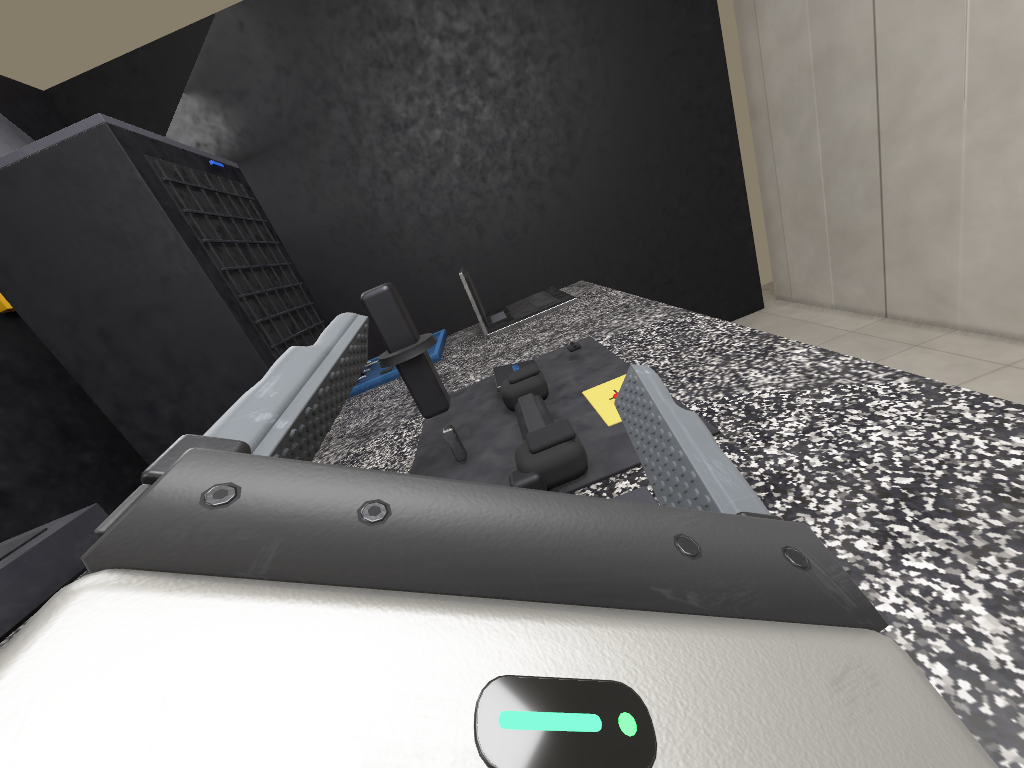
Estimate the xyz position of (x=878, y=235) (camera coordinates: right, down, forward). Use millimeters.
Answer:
(1714, -695, 1818)

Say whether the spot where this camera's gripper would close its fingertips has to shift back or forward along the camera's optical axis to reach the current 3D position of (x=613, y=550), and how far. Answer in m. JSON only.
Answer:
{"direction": "back", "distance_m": 0.092}

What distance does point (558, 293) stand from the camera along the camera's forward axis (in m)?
1.548

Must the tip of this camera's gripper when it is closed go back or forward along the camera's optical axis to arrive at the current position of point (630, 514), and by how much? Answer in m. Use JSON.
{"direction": "back", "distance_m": 0.085}

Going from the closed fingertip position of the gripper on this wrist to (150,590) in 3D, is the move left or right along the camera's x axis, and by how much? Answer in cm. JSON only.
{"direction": "left", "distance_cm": 3.5}

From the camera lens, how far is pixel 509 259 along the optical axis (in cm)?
231.3

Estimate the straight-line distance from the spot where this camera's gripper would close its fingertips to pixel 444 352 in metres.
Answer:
1.315

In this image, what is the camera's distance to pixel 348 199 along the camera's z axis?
2.124 m

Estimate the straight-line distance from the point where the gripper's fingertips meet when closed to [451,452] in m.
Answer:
0.542

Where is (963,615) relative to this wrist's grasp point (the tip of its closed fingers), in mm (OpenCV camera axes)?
(275, 147, 80)

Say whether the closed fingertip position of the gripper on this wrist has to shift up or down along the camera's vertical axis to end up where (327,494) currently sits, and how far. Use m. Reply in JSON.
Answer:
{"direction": "down", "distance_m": 0.025}

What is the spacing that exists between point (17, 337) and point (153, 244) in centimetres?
92.9

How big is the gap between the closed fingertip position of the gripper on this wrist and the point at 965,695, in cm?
30.2

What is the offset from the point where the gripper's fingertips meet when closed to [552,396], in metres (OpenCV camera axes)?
(0.079, 0.031, 0.566)

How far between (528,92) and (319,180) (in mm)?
1204

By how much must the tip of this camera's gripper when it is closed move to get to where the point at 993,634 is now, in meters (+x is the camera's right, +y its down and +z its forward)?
(0.278, 0.150, 0.068)

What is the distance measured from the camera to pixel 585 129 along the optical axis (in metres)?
2.131

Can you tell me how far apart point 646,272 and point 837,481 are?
2.285m

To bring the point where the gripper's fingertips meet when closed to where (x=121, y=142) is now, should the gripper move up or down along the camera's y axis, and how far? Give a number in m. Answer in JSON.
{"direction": "up", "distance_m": 0.564}

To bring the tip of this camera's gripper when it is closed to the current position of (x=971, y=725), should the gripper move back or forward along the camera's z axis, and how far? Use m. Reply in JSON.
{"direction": "forward", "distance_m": 0.042}
